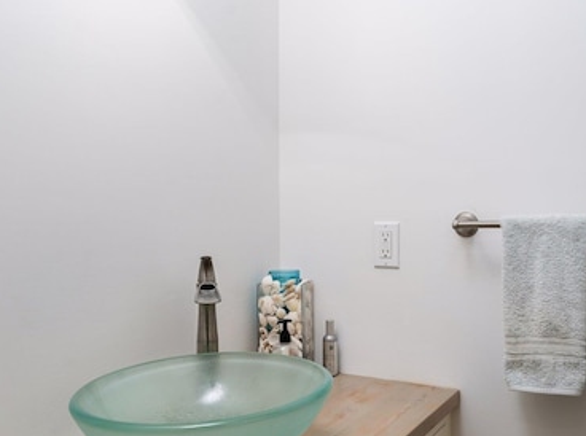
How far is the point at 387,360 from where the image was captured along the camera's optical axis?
145cm

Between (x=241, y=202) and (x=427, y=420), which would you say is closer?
(x=427, y=420)

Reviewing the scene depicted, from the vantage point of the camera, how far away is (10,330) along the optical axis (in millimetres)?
978

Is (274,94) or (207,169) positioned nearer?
(207,169)

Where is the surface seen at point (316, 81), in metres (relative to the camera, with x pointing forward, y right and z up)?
(1.56, 0.07, 0.37)

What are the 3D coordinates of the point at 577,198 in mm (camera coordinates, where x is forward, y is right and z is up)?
(1206, 619, 43)

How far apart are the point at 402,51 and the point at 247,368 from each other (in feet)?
2.77

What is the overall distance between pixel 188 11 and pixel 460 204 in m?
0.76

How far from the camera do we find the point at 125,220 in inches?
46.0

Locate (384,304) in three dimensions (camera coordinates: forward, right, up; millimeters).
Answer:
(1451, 234, -220)

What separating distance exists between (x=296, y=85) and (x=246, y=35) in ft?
0.63

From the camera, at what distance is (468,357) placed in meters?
1.34

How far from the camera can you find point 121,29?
1.17 m

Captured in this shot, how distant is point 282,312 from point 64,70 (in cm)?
72

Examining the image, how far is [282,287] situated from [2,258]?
2.18 ft

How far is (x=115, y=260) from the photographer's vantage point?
3.77ft

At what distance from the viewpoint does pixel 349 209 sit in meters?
1.51

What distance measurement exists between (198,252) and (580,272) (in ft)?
2.68

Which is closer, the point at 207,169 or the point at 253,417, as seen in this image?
the point at 253,417

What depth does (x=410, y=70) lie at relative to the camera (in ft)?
4.64

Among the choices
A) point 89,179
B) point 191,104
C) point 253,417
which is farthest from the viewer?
point 191,104

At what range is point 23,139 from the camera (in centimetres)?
100

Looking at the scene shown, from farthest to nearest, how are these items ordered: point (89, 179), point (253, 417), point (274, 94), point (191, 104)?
1. point (274, 94)
2. point (191, 104)
3. point (89, 179)
4. point (253, 417)
